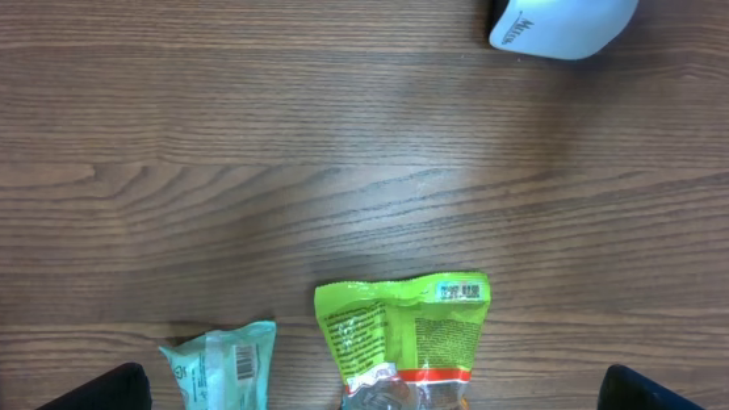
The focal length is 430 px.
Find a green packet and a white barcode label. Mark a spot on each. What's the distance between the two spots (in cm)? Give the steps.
Green packet: at (218, 362), depth ~ 30.9 cm
White barcode label: at (244, 350), depth ~ 31.9 cm
Difference in the image plane ~ 1.8 cm
Depth difference = 31.9 - 30.9 = 1.0 cm
Straight-line distance = sqrt(difference in the image plane**2 + depth difference**2) = sqrt(1.8**2 + 1.0**2) = 2.1 cm
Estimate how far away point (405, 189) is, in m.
0.35
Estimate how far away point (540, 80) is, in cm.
35.1
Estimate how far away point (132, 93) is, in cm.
32.4
